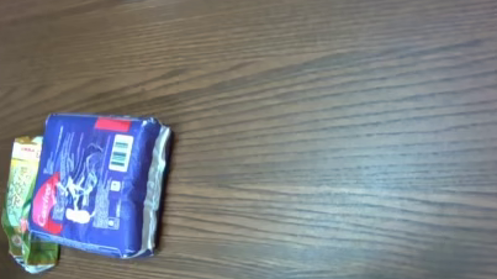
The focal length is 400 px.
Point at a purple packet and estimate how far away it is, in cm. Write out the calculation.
Location: (99, 184)
Endpoints: (89, 251), (109, 116)
Span in pixels = sqrt((109 - 89)^2 + (251 - 116)^2) = 136 px
Physical span: about 12.8 cm
Depth = focal length * physical span / span in pixels = 400 * 12.8 / 136 = 37.6 cm
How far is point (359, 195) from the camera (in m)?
0.342
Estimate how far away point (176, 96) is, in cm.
41.5
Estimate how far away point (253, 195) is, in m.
0.376
